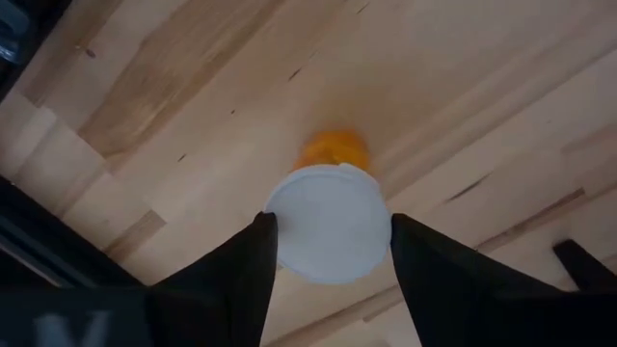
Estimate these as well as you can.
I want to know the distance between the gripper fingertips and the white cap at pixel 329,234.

approximately 0.3 inches

